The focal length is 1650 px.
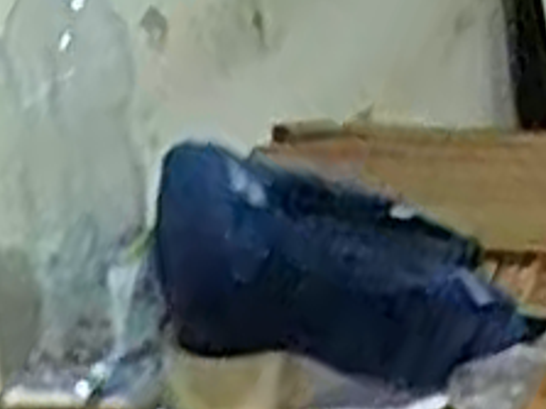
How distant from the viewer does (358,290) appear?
1.153m

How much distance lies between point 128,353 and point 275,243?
138 millimetres

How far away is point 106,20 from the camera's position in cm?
112.1

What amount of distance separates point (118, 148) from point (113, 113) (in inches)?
0.94

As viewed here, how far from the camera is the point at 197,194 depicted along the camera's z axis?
1.195m

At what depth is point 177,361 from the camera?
3.958 ft

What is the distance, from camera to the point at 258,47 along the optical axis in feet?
7.081

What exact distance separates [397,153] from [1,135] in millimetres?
514

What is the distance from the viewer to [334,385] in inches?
45.66

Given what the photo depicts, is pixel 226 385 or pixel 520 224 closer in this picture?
pixel 226 385

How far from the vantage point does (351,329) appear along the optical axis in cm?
116.4

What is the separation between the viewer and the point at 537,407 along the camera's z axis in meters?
1.110

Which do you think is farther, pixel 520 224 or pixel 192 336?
pixel 520 224

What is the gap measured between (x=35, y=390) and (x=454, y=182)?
0.524 m

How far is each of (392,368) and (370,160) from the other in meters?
0.502

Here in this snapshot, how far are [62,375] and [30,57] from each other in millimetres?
229

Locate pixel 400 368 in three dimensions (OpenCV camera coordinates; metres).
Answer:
(0.089, 0.116, 1.159)

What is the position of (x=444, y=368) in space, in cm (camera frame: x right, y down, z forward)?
(11.9, 11.5, 114.6)

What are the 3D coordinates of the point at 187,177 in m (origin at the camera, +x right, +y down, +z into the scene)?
(-0.061, -0.019, 1.212)

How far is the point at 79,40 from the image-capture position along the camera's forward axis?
3.744ft
